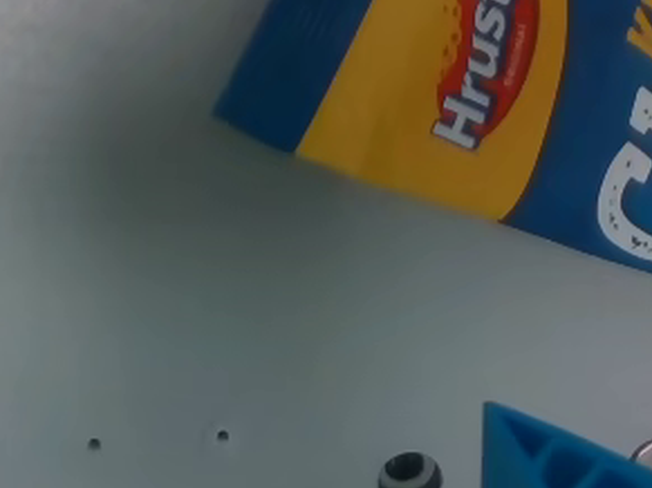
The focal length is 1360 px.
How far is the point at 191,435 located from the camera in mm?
375

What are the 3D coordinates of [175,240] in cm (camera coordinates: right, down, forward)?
(-3.9, -0.1, 35.7)

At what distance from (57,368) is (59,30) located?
91mm

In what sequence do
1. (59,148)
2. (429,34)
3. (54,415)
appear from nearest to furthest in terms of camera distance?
(429,34)
(59,148)
(54,415)

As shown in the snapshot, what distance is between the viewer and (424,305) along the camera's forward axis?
14.56 inches

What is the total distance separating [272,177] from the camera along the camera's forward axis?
354 mm

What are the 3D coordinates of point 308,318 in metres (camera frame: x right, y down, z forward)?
(-0.005, 0.020, 0.368)

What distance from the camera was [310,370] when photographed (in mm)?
373

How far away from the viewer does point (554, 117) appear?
32.2 cm

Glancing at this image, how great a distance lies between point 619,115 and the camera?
12.73 inches

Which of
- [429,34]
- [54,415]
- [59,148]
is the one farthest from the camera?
[54,415]

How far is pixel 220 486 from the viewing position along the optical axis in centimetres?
38.1

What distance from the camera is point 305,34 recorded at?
309mm

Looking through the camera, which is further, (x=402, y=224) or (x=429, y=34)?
(x=402, y=224)

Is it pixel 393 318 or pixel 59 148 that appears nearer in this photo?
pixel 59 148

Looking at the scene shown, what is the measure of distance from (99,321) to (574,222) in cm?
12.5

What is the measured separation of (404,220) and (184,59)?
0.234 feet

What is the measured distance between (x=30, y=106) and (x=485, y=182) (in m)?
0.11

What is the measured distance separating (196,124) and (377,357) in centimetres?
8.2

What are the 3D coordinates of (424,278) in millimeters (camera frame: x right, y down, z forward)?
(26, 9, 367)

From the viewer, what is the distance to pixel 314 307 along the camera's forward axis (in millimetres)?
367

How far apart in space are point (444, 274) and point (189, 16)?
0.314 feet
